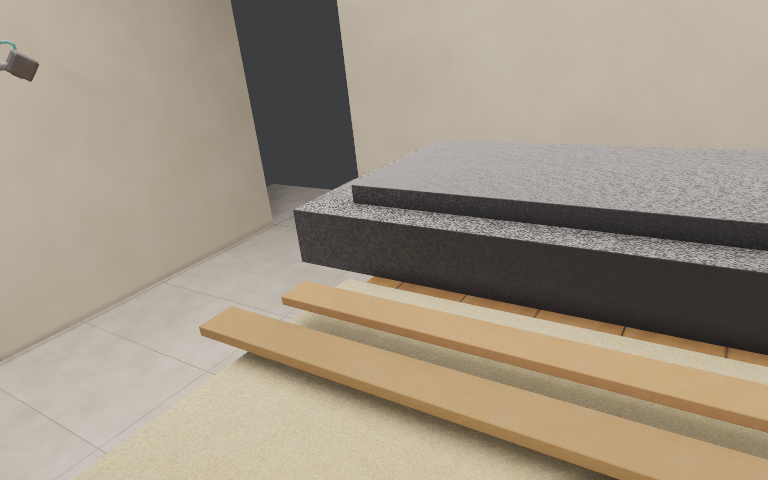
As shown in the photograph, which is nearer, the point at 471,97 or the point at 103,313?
the point at 471,97

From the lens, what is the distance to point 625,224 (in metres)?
0.811

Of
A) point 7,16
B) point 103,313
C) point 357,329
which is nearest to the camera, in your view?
point 357,329

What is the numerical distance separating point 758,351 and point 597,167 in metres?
0.432

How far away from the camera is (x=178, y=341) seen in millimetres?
2316

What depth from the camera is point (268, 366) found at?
2.564 feet

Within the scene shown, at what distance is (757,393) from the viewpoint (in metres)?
0.545

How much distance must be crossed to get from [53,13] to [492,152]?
7.077 feet

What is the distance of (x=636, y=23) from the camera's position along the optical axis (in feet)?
6.231

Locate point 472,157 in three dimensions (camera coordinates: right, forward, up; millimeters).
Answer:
(197, 1181, 184)

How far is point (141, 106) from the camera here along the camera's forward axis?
8.855ft

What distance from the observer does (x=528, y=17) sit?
2088 mm

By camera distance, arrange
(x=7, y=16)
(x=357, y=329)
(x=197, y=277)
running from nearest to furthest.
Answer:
(x=357, y=329), (x=7, y=16), (x=197, y=277)

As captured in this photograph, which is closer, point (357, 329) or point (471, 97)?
point (357, 329)

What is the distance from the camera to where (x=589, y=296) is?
2.663ft

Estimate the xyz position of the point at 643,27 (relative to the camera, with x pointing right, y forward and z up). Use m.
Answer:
(0.925, 1.892, 0.757)

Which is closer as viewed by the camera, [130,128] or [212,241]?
[130,128]

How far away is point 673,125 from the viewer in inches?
77.03

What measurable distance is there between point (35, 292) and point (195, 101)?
1269 millimetres

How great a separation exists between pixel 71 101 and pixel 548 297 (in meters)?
2.409

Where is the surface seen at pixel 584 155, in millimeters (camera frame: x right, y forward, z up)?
(417, 1105, 176)

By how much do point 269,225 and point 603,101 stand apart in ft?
7.417

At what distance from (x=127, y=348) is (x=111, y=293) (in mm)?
514
